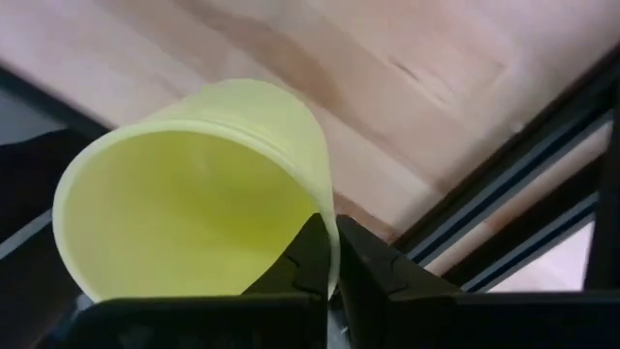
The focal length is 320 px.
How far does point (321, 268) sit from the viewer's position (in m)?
0.068

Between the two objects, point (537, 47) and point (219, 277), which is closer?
point (219, 277)

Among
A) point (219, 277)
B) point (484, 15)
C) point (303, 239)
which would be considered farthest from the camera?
point (484, 15)

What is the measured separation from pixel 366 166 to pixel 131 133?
168 mm

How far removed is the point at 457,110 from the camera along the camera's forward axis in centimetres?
20.0

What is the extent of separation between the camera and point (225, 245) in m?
0.145

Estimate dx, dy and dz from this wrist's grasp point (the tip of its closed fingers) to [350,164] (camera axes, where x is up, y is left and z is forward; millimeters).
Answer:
(25, -19, 115)

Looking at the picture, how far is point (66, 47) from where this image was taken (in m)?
0.197

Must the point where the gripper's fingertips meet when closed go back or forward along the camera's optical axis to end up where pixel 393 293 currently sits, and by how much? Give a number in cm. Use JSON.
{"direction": "back", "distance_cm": 4.9}

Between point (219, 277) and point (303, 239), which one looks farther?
point (219, 277)

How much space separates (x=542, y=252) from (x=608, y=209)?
0.347 ft

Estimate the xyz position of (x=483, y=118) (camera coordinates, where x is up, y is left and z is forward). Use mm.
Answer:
(35, -113, 202)

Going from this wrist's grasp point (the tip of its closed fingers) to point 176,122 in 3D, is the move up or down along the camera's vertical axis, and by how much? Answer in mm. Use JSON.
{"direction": "up", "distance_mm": 32}

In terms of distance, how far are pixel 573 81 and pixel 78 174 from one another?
249 millimetres

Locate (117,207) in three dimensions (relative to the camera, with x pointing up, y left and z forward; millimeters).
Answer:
(-12, 69, 112)

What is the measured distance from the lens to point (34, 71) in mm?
206

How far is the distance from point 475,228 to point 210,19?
0.738ft

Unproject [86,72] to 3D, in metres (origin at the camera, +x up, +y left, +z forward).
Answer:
(0.066, 0.145, 0.204)

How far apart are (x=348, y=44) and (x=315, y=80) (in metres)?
0.029

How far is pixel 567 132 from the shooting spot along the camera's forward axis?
0.586ft

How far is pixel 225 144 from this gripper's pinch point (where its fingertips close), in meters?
0.069

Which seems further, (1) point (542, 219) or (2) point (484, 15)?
(1) point (542, 219)

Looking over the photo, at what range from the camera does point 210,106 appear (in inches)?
3.98

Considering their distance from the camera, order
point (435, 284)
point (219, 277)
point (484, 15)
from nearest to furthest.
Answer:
point (435, 284), point (219, 277), point (484, 15)

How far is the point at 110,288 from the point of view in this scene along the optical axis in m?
0.104

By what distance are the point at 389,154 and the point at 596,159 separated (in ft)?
0.433

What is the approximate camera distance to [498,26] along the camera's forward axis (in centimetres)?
17.5
